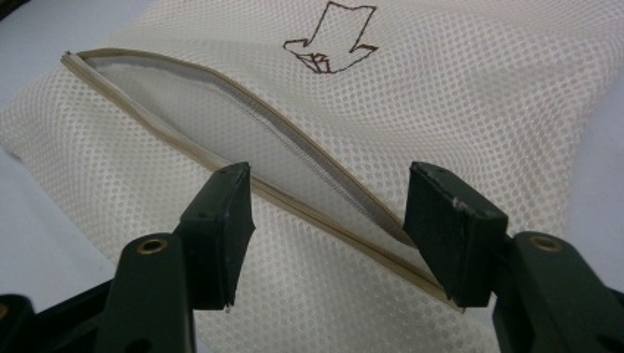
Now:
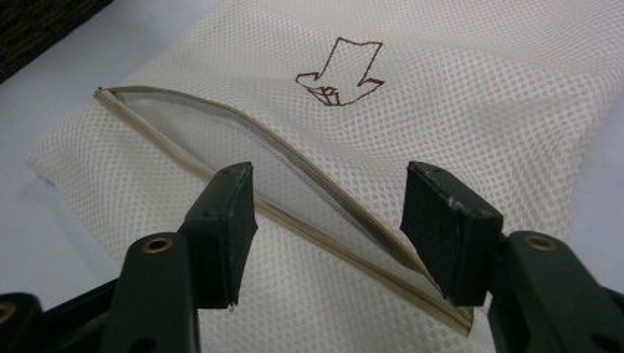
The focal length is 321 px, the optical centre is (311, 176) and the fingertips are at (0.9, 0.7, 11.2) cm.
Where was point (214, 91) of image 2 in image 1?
[192, 53]
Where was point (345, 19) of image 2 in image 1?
out of view
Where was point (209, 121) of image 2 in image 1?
[189, 86]
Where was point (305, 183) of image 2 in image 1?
[294, 153]
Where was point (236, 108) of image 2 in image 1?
[216, 70]
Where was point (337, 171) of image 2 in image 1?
[327, 139]
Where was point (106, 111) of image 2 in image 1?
[75, 77]
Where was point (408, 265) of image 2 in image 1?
[402, 240]
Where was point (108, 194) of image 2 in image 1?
[78, 168]
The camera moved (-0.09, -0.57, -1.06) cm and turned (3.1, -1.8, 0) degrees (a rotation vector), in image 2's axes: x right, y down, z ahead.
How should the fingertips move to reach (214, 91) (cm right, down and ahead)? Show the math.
In image 1: (192, 53)
Lens distortion: small, but the parallax is too slight for a reliable depth
Estimated depth ~ 17.5 cm
Right of the camera = (x - centre x) * depth / focal length = (214 - 311) * 17.5 / 321 = -5.3 cm
Down from the camera = (y - centre y) * depth / focal length = (91 - 176) * 17.5 / 321 = -4.6 cm
Offset = (right, down, depth) - fingertips = (-5.3, -4.6, 17.5) - (0.9, 0.7, 11.2) = (-6.2, -5.3, 6.3) cm
Between the fingers? no
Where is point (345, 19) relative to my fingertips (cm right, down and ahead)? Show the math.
In image 1: out of view, so can't triangulate
Estimated depth ~ 23.7 cm
Right of the camera = (x - centre x) * depth / focal length = (345 - 311) * 23.7 / 321 = 2.5 cm
Down from the camera = (y - centre y) * depth / focal length = (19 - 176) * 23.7 / 321 = -11.6 cm
Offset = (right, down, depth) - fingertips = (2.5, -11.6, 23.7) - (0.9, 0.7, 11.2) = (1.6, -12.3, 12.5) cm
Between the fingers? no
